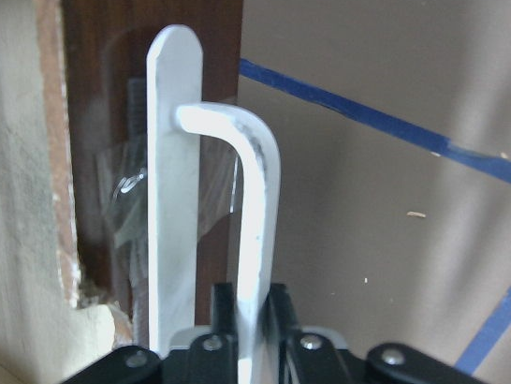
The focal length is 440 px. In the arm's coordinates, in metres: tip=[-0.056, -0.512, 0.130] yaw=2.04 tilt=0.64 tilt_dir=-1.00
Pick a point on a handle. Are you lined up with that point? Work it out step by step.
Handle: at (254, 222)
Where the gripper would land if lowered vertically: (373, 219)
Gap right in the picture ~ 0.015 m (as if seen from straight overhead; perspective puts the point's pixel left of the landing spot)
Gap up in the picture ~ 0.041 m
Picture right, in the arm's axes = (cos(yaw), sin(yaw)) = (cos(2.04), sin(2.04)) = (-0.452, 0.892)
Picture up, in the arm's axes = (-sin(yaw), cos(yaw)) = (-0.892, -0.452)
Move = gap right * picture right + gap up * picture up = 0.015 * (-0.452, 0.892) + 0.041 * (-0.892, -0.452) = (-0.043, -0.005) m
Target = tip + move = (-0.056, -0.512) + (-0.043, -0.005) = (-0.099, -0.517) m
Distance to move = sqrt((-0.043)**2 + (-0.005)**2) = 0.043 m
Lined up (within 0.02 m)? 0.043 >= 0.02, so no
